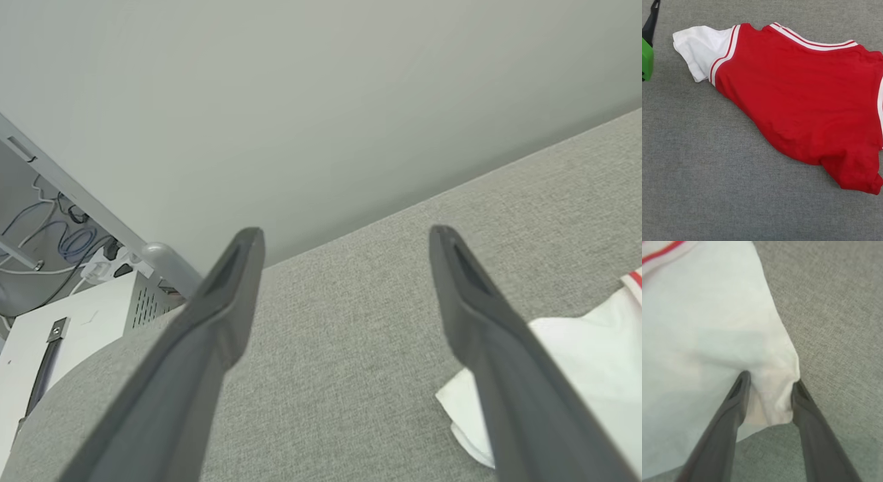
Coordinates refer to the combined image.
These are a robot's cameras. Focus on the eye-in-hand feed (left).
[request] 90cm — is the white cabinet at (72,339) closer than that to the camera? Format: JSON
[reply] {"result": true}
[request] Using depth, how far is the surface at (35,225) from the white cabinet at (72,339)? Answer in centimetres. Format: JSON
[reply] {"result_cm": 89.2}
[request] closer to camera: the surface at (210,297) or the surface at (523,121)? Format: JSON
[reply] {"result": "surface at (210,297)"}
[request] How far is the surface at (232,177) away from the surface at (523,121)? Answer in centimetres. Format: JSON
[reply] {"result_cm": 36.3}
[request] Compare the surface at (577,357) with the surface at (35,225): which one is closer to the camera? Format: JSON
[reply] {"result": "surface at (577,357)"}
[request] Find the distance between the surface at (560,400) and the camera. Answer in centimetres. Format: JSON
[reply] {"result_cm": 6.3}
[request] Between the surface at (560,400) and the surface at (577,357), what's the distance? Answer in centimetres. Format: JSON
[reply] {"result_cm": 15.8}
